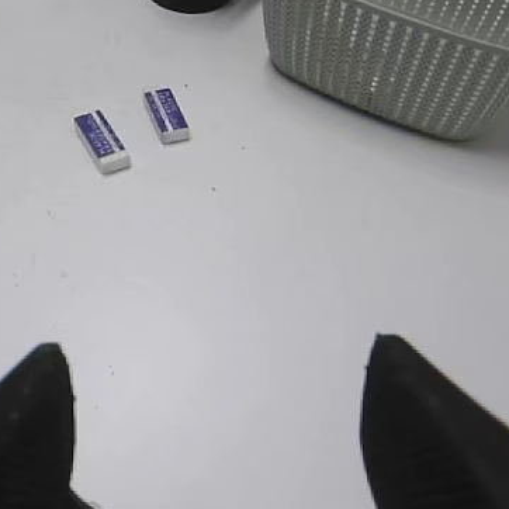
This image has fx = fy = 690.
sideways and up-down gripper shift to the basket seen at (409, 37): right 12.4 cm, then up 1.5 cm
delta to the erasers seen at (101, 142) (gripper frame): left 7.2 cm, then down 5.0 cm, then forward 34.2 cm
